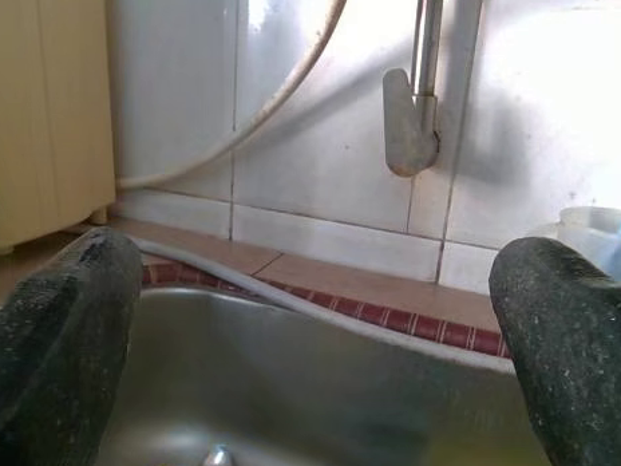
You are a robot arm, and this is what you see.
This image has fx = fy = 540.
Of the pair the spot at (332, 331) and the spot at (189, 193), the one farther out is the spot at (189, 193).
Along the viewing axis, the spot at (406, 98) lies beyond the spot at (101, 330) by 10 in.
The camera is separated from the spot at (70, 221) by 17 in.
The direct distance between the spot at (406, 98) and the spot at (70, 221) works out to 11 in.
